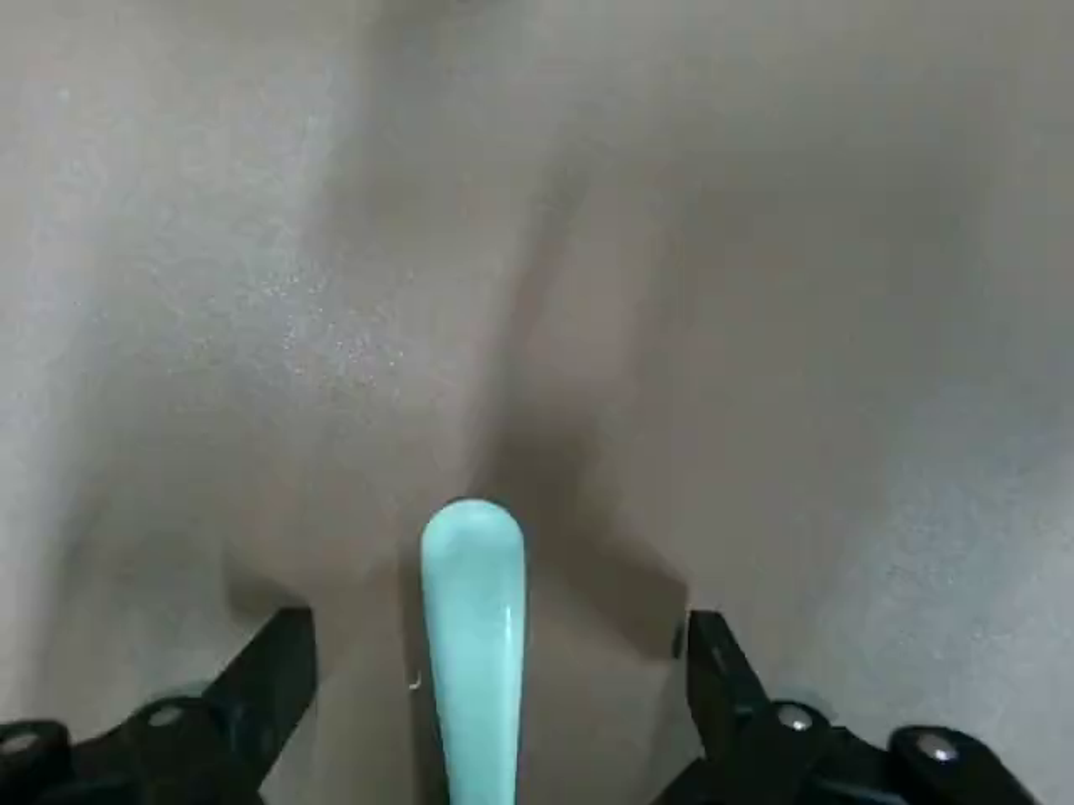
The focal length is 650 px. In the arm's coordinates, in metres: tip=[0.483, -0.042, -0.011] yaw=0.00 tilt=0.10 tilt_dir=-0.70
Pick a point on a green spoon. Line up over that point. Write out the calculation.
Green spoon: at (477, 646)
Going straight down, the gripper lands at: (505, 622)
Gap right in the image ~ -0.006 m
Gap up in the image ~ 0.004 m
Image right, in the arm's axes = (cos(yaw), sin(yaw)) = (cos(0.00), sin(0.00)) = (1.000, 0.000)
Image up, in the arm's axes = (-sin(yaw), cos(yaw)) = (0.000, 1.000)
Move = gap right * image right + gap up * image up = -0.006 * (1.000, 0.000) + 0.004 * (0.000, 1.000) = (-0.006, 0.004) m
Goal = tip + move = (0.483, -0.042) + (-0.006, 0.004) = (0.477, -0.038) m
Length of the move = sqrt((-0.006)**2 + 0.004**2) = 0.007 m
Lined up before the move (within 0.02 m)? 0.007 < 0.02, so yes
